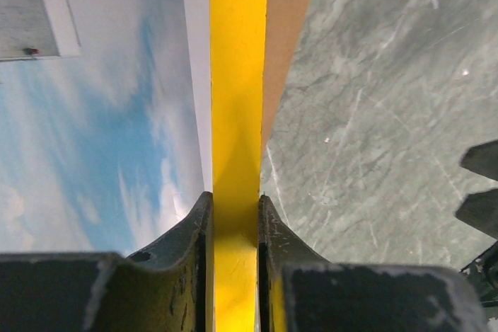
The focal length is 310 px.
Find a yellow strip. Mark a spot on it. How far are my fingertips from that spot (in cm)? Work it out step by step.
Where the fingertips would meet: pixel (240, 200), depth ≈ 14.9 cm
Yellow strip: pixel (237, 98), depth ≈ 11.0 cm
Forward = object depth - fingertip depth = 11.0 - 14.9 = -3.9 cm
Right of the fingertips ≈ 0.0 cm
Down from the fingertips ≈ -4.1 cm
Distance = √(forward² + right² + down²) = √((-3.9)² + 0.0² + (-4.1)²) = 5.7 cm
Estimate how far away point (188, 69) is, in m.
0.20
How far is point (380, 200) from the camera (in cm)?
28.2
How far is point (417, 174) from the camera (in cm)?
28.3
